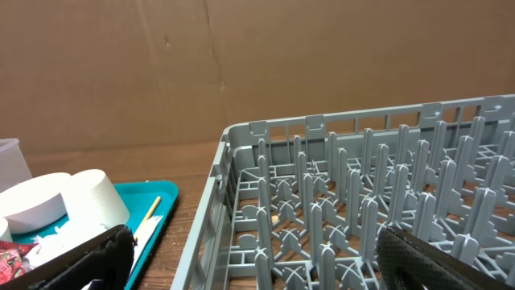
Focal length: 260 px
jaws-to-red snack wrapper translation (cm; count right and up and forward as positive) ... -27.8, -16.4, +14.6
